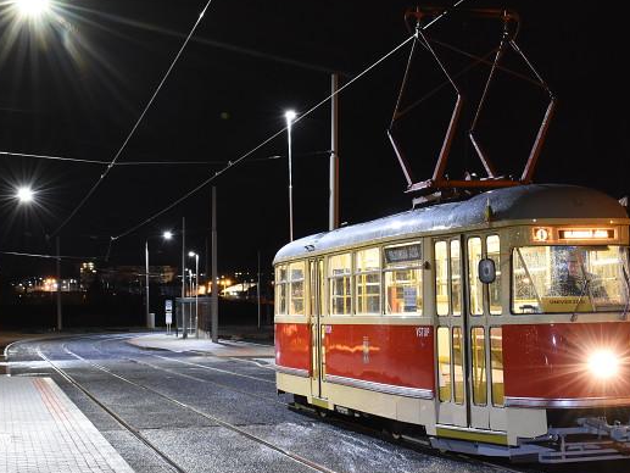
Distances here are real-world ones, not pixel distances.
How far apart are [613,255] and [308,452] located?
15.2 ft

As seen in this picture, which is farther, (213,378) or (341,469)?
(213,378)

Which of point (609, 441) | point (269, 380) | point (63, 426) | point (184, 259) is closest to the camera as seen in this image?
point (609, 441)

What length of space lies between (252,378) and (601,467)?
16.6m

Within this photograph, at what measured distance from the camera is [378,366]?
1380cm

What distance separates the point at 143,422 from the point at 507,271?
8106 millimetres

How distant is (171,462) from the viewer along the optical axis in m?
12.4

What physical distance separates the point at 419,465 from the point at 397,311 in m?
2.21

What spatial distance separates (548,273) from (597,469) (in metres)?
2.32

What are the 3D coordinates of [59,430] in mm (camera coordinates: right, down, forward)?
(-3797, 2888, 15128)

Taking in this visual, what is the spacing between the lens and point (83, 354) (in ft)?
147

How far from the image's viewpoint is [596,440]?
1098 cm

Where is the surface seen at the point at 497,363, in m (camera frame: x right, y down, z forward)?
(2.07, 1.44, 11.37)

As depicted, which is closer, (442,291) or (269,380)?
(442,291)

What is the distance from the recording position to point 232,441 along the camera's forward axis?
46.8 feet

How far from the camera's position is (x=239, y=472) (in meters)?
11.6

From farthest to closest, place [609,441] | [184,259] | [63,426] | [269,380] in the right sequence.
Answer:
[184,259] → [269,380] → [63,426] → [609,441]

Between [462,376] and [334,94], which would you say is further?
[334,94]

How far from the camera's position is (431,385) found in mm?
12299

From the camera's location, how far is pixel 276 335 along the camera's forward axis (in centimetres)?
1864

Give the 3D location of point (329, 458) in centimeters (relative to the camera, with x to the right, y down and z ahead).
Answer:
(18, 276, 1251)

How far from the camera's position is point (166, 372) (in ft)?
102

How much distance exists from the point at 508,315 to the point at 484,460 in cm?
209
